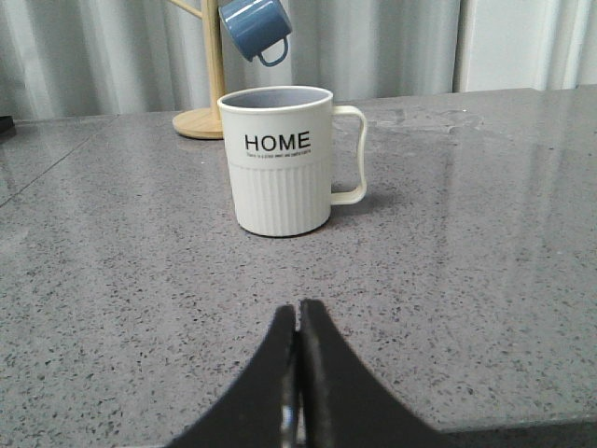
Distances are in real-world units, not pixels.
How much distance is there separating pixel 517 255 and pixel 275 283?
0.16 metres

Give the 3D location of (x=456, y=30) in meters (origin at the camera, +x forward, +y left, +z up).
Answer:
(0.755, -0.262, 0.298)

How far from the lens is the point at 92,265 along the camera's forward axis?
0.32 metres

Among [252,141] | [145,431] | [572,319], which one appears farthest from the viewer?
[252,141]

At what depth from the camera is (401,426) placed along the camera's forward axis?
64 millimetres

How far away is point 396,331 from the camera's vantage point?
9.55 inches

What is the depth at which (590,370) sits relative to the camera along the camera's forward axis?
0.21 meters

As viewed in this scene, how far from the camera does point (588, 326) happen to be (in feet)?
0.79

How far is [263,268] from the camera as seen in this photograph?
1.001 feet

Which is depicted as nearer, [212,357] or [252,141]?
[212,357]

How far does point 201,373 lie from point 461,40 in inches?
28.51

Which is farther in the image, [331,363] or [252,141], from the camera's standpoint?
[252,141]

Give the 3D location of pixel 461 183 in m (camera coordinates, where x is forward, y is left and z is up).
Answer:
(0.421, -0.151, 0.027)

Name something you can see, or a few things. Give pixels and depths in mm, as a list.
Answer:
- cup [278, 161]: 314 mm

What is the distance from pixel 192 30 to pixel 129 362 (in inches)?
23.76

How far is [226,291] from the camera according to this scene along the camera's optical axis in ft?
0.93

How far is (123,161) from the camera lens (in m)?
0.52

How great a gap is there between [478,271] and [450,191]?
130 millimetres
